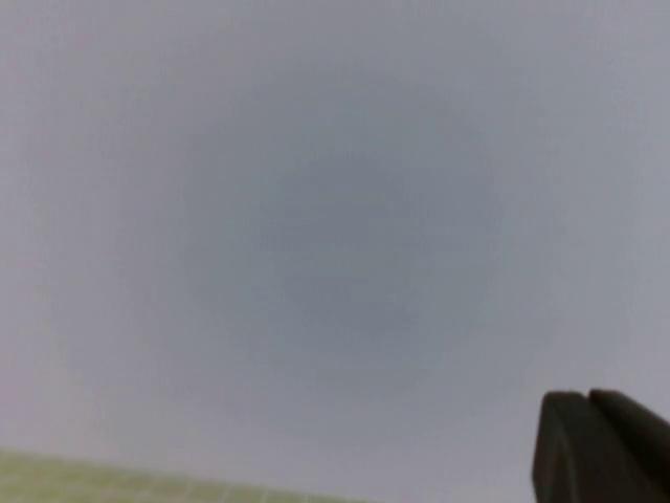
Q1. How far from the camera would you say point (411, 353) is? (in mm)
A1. 607 mm.

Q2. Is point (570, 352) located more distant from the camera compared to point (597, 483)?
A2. Yes.

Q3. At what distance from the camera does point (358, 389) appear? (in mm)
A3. 633 mm.

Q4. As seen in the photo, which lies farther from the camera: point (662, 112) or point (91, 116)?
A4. Point (91, 116).

